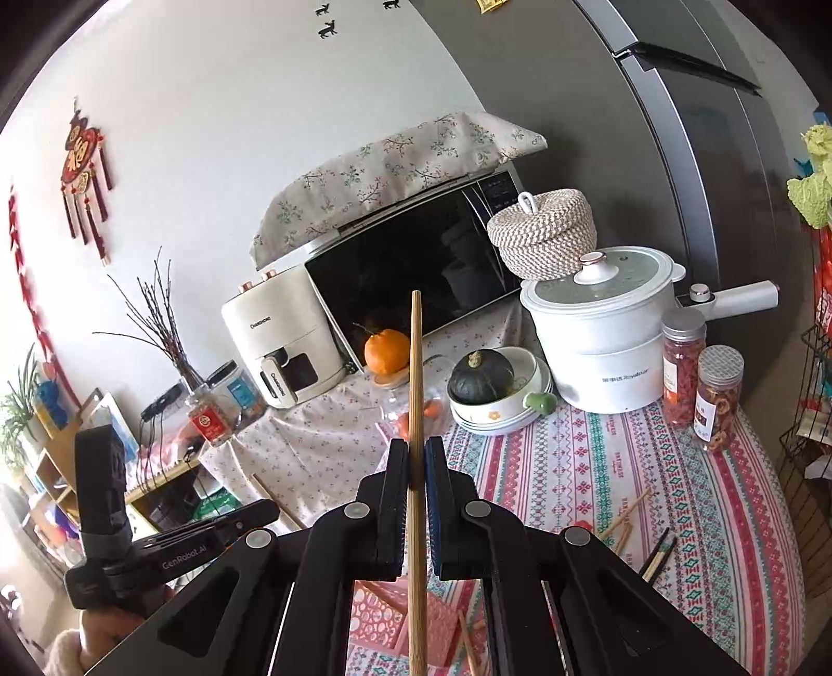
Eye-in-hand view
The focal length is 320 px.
Operator: The squash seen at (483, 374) narrower than 6 cm?
(A) Yes
(B) No
Robot: B
Operator: To get to the white pot seen at (596, 320), which way along the depth axis does the squash move, closer to the camera or farther from it?
(A) farther
(B) closer
Robot: B
Operator: Give the horizontal direction the white pot seen at (596, 320) has to move in to be centred in the image.
(A) left
(B) right
Robot: A
